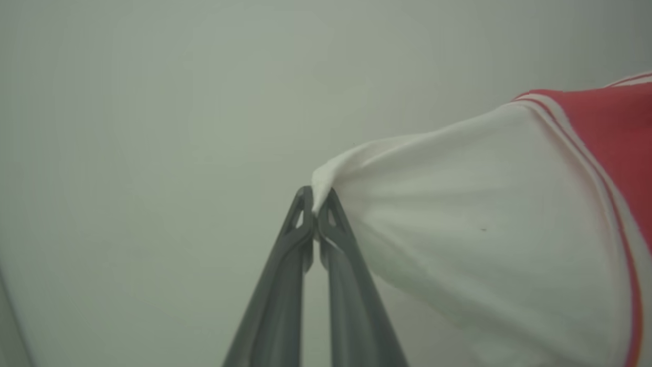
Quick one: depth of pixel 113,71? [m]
About 0.384 meters.
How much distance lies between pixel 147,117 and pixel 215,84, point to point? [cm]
About 11.8 centimeters.
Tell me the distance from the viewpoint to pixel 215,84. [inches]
About 15.8 inches.
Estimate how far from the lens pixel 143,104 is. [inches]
About 15.5 inches.
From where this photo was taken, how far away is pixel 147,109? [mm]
About 395 millimeters.
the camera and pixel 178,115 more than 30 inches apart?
No.
